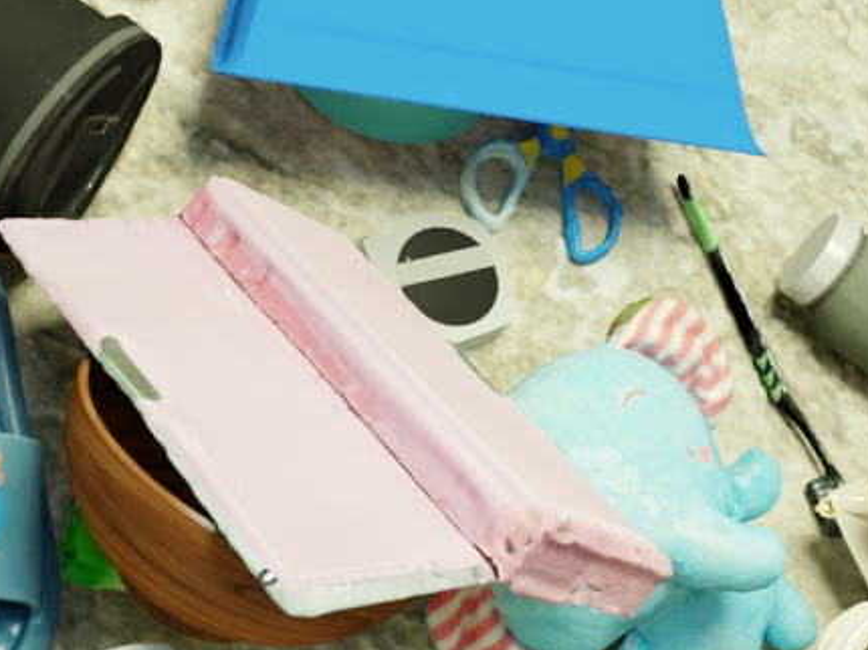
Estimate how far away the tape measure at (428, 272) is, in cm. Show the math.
Opposite edges: (402, 220), (508, 325)
True size ≈ 6.6 cm
Size in pixels = √((508 - 402)² + (325 - 220)²) = 149 px
Focal length ≈ 1850 px
Depth = focal length × true size / size in pixels = 1850 × 6.6 / 149 = 81.9 cm
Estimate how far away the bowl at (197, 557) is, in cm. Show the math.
Opposite edges: (75, 371), (397, 615)
True size ≈ 14.7 cm
Size in pixels = √((397 - 75)² + (615 - 371)²) = 404 px
Depth = focal length × true size / size in pixels = 1850 × 14.7 / 404 = 67.3 cm
